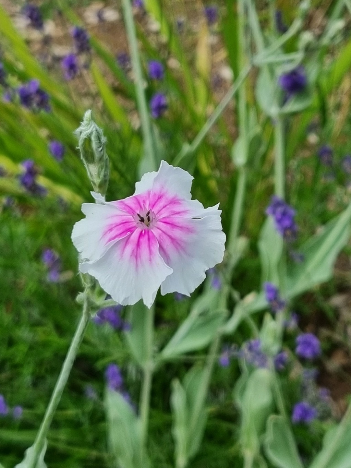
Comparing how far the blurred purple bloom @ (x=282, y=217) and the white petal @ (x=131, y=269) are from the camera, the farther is the blurred purple bloom.
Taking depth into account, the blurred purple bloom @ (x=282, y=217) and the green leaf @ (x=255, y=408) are 2.7 inches apart.
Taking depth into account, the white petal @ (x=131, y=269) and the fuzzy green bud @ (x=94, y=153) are 1.1 inches apart.
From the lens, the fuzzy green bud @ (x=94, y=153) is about 6.3 inches away.
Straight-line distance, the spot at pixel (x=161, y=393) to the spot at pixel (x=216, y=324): 2.0 inches.
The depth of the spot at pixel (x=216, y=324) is 10.7 inches.
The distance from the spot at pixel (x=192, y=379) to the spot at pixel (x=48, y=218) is 3.9 inches.
